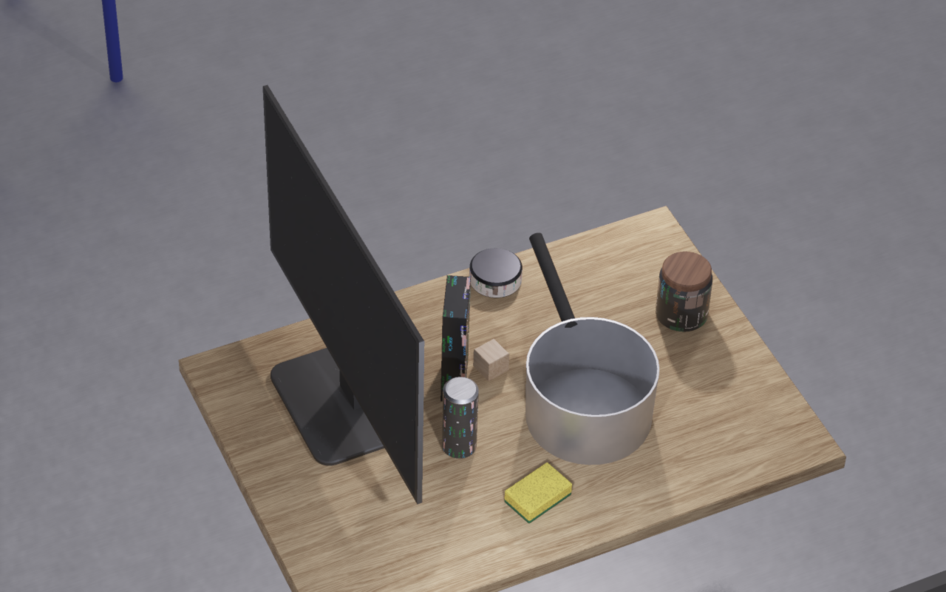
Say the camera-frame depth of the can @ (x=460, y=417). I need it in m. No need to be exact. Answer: 3.8
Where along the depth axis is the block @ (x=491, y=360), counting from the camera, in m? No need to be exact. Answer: 4.0
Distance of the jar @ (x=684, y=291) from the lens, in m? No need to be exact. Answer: 4.0
